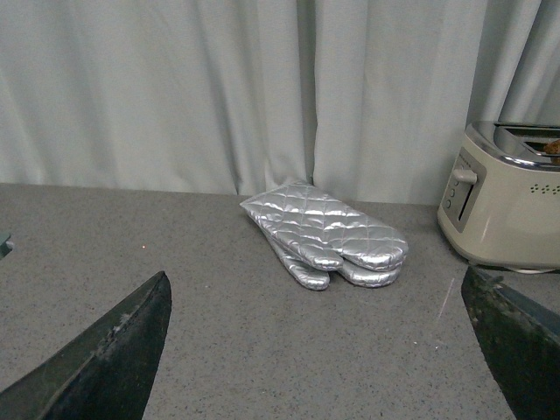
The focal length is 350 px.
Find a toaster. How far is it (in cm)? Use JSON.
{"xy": [499, 210], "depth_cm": 47.5}
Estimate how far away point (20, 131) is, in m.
0.660
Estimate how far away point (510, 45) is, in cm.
52.6
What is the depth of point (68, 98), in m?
0.623
